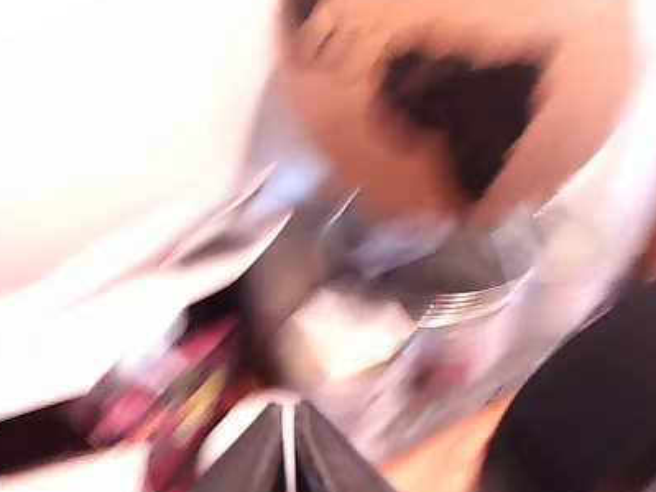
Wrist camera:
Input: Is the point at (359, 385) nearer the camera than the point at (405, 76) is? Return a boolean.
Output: false
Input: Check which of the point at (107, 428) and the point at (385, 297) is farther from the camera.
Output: the point at (385, 297)
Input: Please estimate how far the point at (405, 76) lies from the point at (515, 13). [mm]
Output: 67mm
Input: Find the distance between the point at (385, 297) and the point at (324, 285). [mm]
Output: 55mm
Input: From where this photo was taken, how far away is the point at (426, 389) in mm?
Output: 638mm
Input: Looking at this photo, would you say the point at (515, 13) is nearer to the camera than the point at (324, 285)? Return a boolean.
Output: true
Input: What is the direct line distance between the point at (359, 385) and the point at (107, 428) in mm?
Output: 195mm
